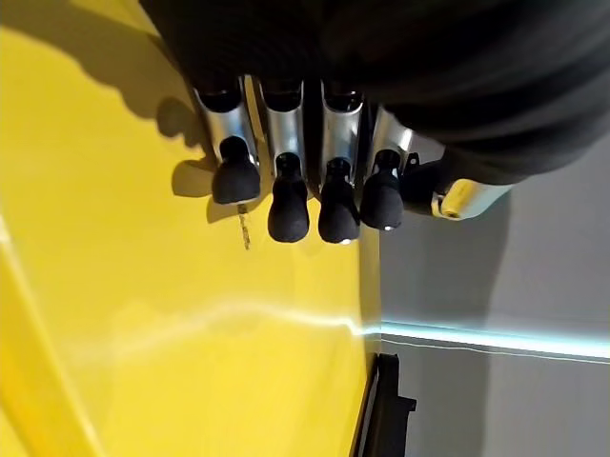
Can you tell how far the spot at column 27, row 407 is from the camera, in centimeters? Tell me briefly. Maybe 4.9 centimetres.
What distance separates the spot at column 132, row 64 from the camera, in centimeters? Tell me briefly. Somewhere near 7.8 centimetres.
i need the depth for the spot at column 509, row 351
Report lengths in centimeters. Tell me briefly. Roughly 71.2 centimetres.
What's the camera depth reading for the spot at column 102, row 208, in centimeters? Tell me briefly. Depth: 7.7 centimetres.
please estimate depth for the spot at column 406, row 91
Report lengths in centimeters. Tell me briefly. Its depth is about 5.7 centimetres.
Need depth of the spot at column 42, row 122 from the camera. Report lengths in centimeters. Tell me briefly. Roughly 6.4 centimetres.
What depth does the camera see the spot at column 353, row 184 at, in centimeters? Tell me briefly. That's 11.3 centimetres.
